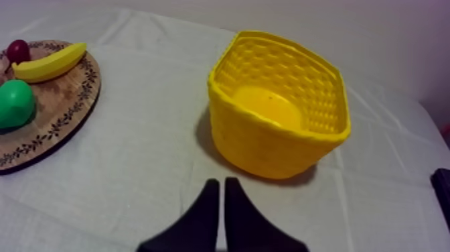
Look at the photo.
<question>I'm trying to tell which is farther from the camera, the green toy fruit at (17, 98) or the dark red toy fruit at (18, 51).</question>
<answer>The dark red toy fruit.</answer>
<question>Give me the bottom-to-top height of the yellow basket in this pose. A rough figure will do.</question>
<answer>4 inches.</answer>
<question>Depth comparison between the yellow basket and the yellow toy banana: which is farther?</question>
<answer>The yellow basket.</answer>
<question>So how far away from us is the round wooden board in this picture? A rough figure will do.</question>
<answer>13 inches.</answer>
